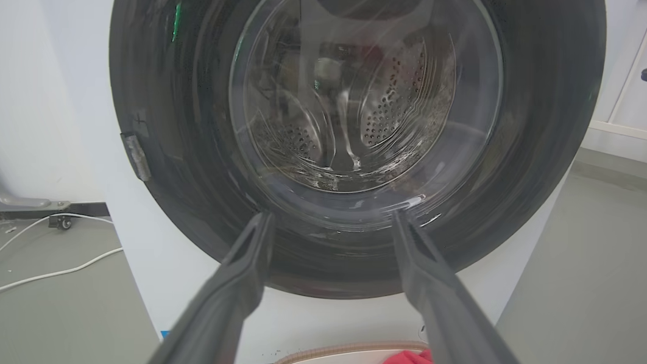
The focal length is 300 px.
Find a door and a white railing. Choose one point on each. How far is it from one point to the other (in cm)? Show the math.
Door: pixel (332, 216), depth: about 40.9 cm
White railing: pixel (646, 136), depth: about 136.1 cm
Offset across the image: about 149.6 cm
Depth offset = 136.1 - 40.9 = 95.2 cm
Straight-line distance = sqrt(offset across the image^2 + depth offset^2) = sqrt(149.6^2 + 95.2^2) = 177.3 cm
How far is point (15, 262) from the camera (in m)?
0.759
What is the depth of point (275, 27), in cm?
29.4
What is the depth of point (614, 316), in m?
0.698
